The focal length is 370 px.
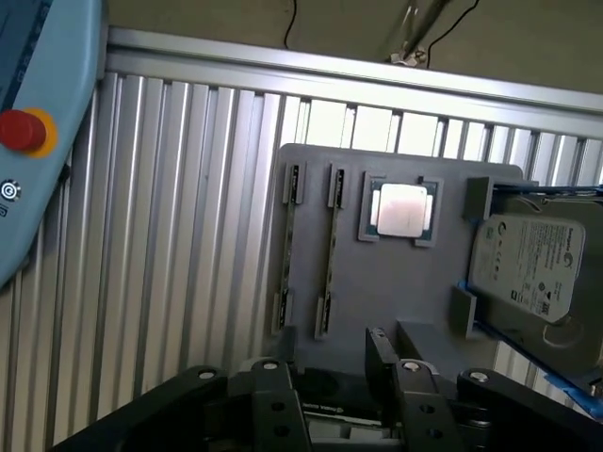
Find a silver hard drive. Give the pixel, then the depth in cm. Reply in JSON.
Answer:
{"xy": [529, 268], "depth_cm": 23.3}

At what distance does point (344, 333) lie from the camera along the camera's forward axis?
32.5 cm

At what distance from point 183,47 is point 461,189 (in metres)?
0.264

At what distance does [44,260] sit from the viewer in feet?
1.099

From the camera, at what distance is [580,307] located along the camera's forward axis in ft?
0.626

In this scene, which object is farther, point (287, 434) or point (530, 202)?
point (530, 202)

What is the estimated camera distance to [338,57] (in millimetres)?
311

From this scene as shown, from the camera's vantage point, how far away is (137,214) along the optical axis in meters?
0.329

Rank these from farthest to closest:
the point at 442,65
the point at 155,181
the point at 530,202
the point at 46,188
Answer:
the point at 442,65 → the point at 155,181 → the point at 46,188 → the point at 530,202

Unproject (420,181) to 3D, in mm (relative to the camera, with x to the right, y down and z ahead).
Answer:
(99, -41, 306)

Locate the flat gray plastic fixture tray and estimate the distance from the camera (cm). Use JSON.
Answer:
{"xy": [396, 293], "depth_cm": 32.2}

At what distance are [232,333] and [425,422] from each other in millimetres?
280

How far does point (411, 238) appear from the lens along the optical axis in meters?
0.311

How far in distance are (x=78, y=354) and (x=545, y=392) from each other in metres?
0.432

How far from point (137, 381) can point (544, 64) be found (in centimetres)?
134.1

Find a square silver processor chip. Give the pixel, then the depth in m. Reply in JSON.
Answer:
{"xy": [402, 208], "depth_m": 0.301}

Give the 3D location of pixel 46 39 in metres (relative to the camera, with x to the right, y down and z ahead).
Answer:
(-0.188, -0.142, 0.271)

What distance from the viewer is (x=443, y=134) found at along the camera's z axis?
31.8 cm

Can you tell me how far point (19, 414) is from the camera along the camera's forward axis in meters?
0.348

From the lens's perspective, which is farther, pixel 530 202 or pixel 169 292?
pixel 169 292
